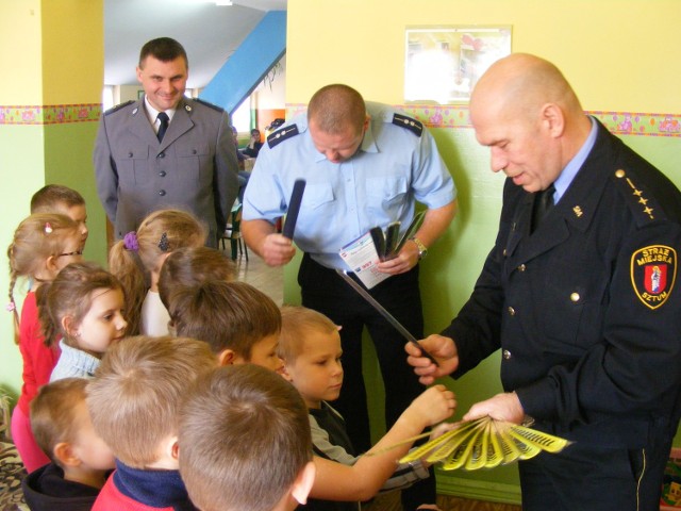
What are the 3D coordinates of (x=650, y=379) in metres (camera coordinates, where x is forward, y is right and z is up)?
(1.70, 0.65, -0.26)

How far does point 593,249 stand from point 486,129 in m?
0.36

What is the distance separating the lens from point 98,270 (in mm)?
2328

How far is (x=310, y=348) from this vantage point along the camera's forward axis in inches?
83.2

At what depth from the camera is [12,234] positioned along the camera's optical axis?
3838 millimetres

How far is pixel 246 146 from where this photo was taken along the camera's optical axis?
12.3 m

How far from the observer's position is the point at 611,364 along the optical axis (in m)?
1.72

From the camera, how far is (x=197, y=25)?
8.22 metres

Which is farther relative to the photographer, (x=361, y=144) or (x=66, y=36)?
(x=66, y=36)

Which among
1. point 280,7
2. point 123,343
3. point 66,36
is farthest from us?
point 280,7

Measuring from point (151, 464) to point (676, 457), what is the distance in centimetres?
232

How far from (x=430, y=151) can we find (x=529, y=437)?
1565 mm

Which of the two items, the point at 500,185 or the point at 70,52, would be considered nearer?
the point at 500,185

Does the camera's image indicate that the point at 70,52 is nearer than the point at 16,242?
No

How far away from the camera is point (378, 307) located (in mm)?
2020

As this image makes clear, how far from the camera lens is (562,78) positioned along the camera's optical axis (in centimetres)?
180

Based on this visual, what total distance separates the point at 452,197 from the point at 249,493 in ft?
6.40

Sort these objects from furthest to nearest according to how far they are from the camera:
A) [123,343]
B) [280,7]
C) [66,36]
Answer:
[280,7] → [66,36] → [123,343]

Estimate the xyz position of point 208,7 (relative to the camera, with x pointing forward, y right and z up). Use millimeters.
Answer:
(7809, -1286, 2402)

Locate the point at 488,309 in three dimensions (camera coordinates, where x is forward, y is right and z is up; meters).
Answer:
(2.24, 0.41, -0.15)

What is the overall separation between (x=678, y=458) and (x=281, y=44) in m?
6.00

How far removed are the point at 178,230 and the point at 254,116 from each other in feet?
36.7

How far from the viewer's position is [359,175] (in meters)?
2.95
